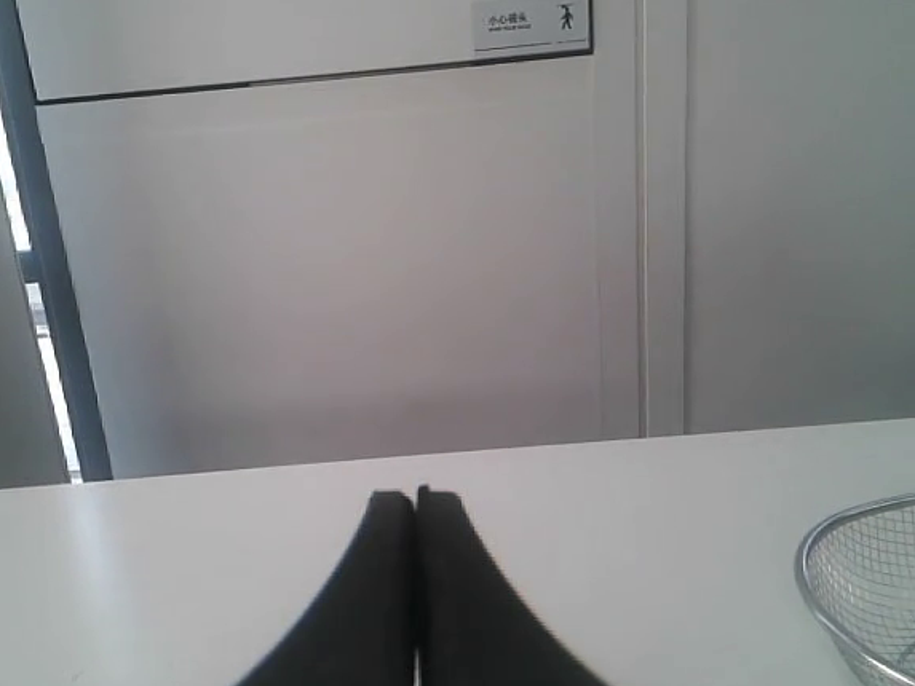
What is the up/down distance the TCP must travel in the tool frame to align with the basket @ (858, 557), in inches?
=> down: 8.0
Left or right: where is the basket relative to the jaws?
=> right
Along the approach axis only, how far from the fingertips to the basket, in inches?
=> 10.9
